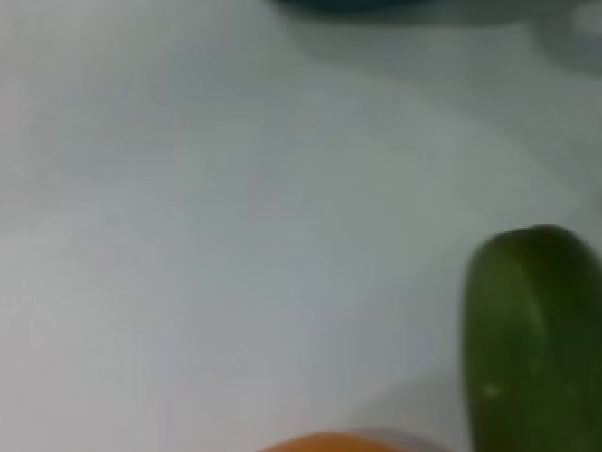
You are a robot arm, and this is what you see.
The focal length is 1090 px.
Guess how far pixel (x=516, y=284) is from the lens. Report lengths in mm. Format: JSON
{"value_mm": 256}

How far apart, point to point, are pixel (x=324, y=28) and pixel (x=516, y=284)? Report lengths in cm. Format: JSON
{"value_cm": 12.7}

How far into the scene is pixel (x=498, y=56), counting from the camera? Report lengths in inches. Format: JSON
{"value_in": 12.9}

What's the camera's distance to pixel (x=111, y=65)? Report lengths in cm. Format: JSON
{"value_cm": 36.4}

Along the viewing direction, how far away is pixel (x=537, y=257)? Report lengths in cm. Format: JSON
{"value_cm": 25.8}

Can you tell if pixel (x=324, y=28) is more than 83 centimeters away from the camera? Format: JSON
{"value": false}

